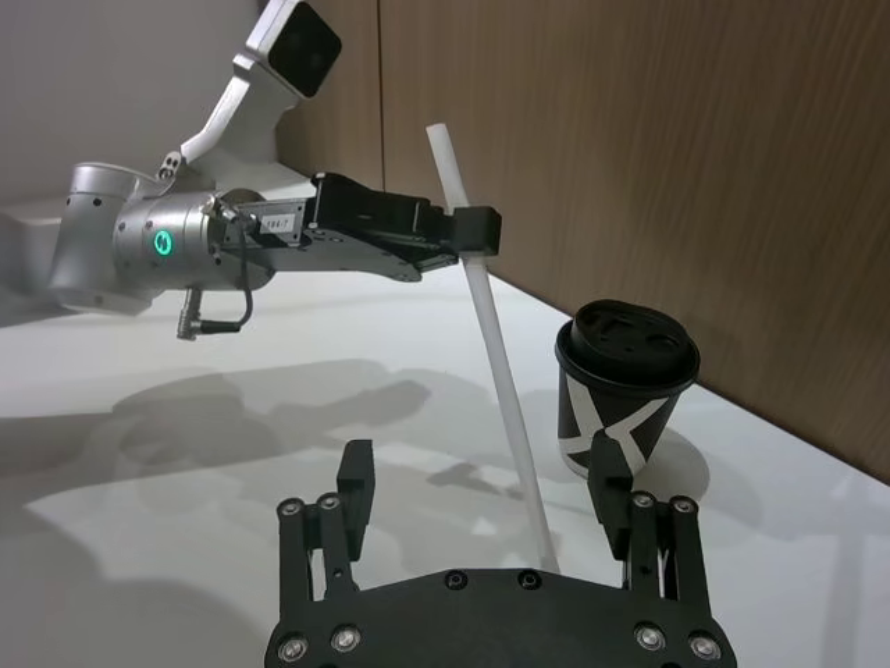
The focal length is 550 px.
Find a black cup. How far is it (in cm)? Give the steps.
Position in the image: (629, 361)
Endpoints: (560, 389), (686, 387)
Span in pixels = sqrt((686 - 560)**2 + (389 - 387)**2) = 126 px
Actual span ~ 7.6 cm
Distance from the camera = focal length * actual span / span in pixels = 550 * 7.6 / 126 = 33.2 cm
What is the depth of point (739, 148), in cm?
39.3
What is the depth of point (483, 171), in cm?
61.5
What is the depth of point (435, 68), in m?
0.618
